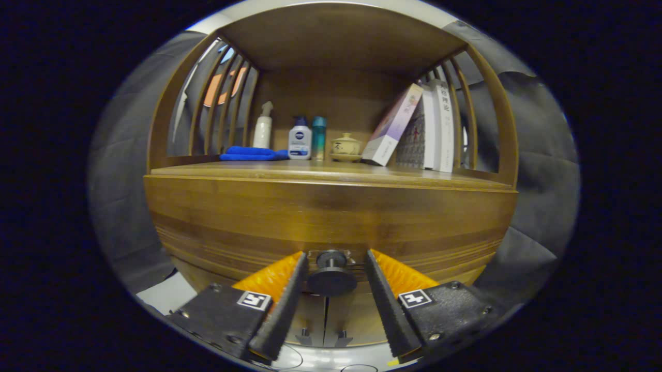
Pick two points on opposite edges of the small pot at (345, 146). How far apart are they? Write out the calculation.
Actual span ≈ 7.1 cm
Opposite edges: (331, 143), (360, 144)
Span in the image = √((360 − 331)² + (144 − 143)²) = 29 px
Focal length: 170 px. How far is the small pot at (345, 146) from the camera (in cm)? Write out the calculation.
Depth = focal length × actual span / span in the image = 170 × 7.1 / 29 = 41.6 cm
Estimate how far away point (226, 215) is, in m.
0.129
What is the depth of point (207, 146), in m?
0.272
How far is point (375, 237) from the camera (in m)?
0.139
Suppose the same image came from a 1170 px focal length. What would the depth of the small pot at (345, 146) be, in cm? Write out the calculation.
Depth = focal length × actual span / span in the image = 1170 × 7.1 / 29 = 286.4 cm
